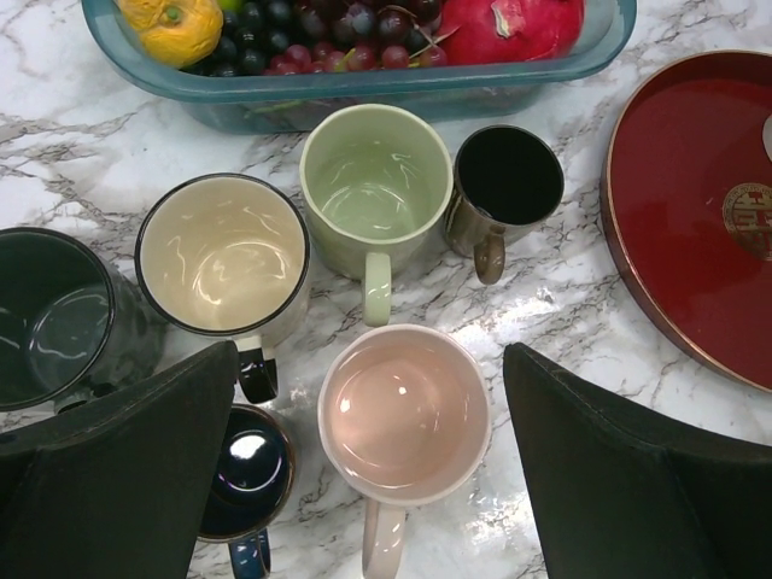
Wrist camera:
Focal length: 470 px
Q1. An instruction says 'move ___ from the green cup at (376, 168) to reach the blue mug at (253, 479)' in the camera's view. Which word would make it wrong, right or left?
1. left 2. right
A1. 2.

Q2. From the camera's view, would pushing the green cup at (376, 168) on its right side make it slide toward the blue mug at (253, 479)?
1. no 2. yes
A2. 2.

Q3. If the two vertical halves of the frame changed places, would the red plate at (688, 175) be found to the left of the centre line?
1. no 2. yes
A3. 2.

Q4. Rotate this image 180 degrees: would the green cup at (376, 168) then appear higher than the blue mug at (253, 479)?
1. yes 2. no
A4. 2.

